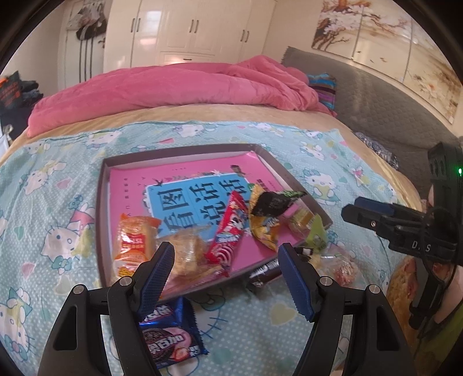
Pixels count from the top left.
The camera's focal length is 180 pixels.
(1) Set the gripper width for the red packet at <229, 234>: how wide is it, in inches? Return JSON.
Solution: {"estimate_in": 1.2}
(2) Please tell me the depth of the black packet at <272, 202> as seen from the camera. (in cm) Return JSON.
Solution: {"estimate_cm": 20.9}
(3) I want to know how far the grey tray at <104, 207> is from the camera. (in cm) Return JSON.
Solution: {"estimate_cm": 18.9}
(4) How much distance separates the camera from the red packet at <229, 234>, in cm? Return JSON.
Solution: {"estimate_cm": 19.5}
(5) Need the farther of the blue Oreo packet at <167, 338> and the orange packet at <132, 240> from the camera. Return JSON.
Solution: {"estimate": "orange packet"}
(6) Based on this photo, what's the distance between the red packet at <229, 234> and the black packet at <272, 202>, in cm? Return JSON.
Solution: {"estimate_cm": 6.4}
